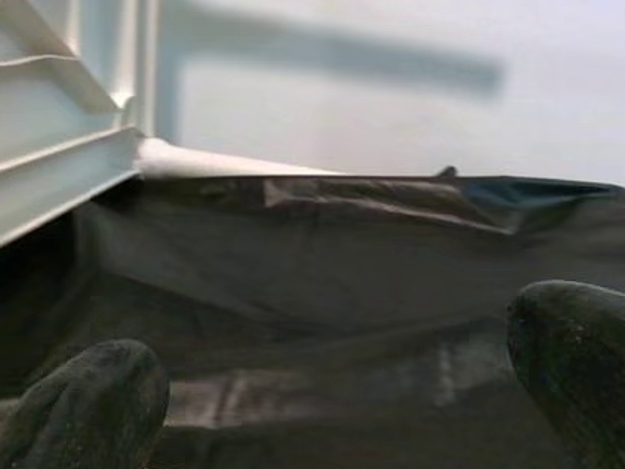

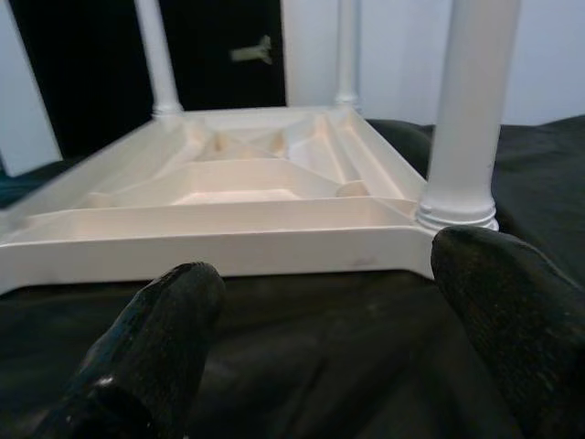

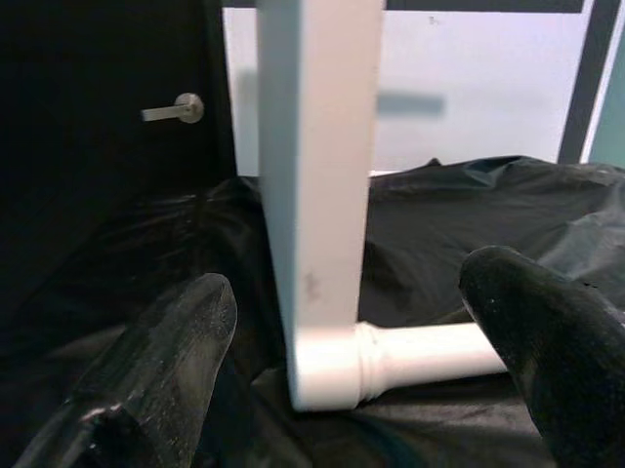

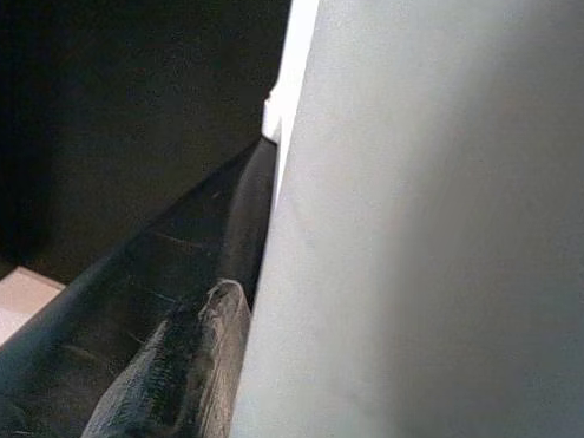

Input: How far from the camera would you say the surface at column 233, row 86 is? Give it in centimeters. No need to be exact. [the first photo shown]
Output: About 77 cm from the camera.
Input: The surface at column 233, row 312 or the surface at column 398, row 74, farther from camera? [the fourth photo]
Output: That would be the surface at column 233, row 312.
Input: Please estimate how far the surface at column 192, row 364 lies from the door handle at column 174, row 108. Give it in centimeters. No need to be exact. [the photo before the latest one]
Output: It comes to 88 cm.
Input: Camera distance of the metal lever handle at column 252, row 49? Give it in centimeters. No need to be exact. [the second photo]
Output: Maybe 89 cm.
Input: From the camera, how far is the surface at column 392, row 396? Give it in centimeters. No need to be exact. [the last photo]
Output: The depth is 5 cm.
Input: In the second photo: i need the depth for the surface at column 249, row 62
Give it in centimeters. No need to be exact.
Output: Close to 90 cm.
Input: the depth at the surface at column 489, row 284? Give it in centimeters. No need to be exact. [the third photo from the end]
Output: 8 cm from the camera.
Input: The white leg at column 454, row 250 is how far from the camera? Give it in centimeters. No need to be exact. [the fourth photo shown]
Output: 5 cm or so.
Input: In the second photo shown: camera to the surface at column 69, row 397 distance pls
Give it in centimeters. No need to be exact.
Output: Looks like 6 cm.
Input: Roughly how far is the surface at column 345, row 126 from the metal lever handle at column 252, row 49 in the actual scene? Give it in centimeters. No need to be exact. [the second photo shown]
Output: I'd say 44 cm.
